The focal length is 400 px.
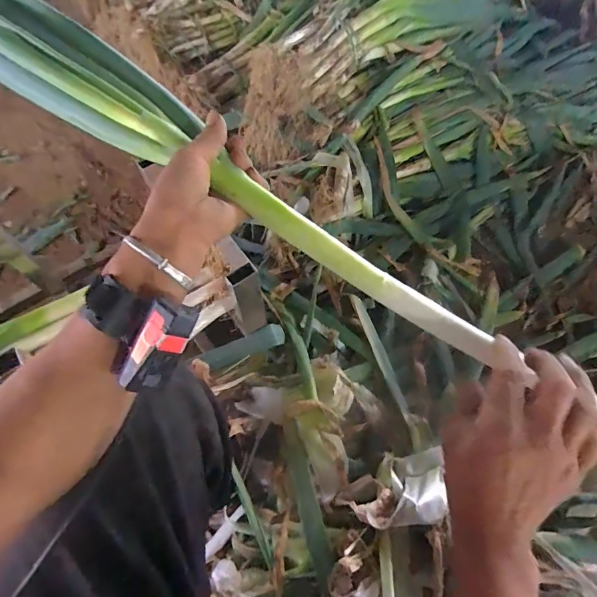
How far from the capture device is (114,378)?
306 mm

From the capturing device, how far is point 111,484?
1.108 feet

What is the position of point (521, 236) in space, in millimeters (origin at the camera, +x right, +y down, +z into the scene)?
(558, -156, 960)

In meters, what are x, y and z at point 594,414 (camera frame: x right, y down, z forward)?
(0.214, 0.083, 0.277)

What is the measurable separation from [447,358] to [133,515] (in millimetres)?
594

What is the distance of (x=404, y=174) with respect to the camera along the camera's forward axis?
99.4cm

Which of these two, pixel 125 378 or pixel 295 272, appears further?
pixel 295 272

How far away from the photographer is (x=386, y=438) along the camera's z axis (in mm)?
668

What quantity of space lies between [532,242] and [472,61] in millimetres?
542

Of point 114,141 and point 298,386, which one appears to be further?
point 298,386

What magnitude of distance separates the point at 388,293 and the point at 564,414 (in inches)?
6.36

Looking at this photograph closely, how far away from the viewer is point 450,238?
95.0 centimetres

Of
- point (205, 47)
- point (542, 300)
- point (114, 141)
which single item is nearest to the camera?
point (114, 141)

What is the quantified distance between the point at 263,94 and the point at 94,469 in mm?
820

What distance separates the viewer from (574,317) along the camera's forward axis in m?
0.84

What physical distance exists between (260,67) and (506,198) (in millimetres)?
686

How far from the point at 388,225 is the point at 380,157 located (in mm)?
173

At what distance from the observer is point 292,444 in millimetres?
626

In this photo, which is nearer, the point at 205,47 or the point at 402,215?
the point at 402,215

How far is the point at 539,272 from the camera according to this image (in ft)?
2.97

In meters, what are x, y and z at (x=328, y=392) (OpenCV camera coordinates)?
(0.050, 0.151, 0.642)

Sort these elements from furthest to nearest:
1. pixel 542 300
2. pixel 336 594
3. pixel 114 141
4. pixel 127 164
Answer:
pixel 127 164, pixel 542 300, pixel 336 594, pixel 114 141

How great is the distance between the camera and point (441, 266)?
886mm
